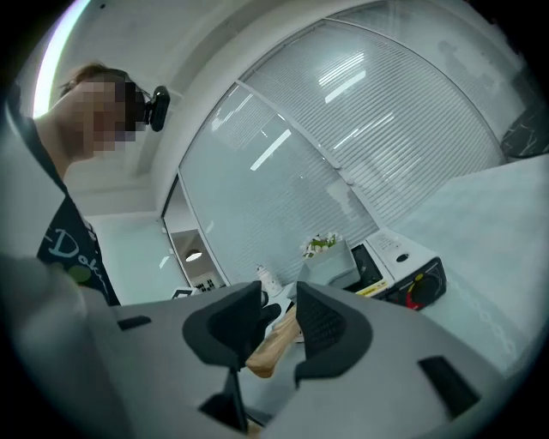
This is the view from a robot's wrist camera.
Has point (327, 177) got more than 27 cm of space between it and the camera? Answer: yes
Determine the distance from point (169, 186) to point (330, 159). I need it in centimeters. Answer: My estimate is 189 cm.
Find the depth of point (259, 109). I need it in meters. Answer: Its depth is about 0.73 m.
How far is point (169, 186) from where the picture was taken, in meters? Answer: Roughly 1.41 m from the viewpoint.
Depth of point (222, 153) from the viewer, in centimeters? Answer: 91 cm from the camera.
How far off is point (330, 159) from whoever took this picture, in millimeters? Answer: 568 mm.
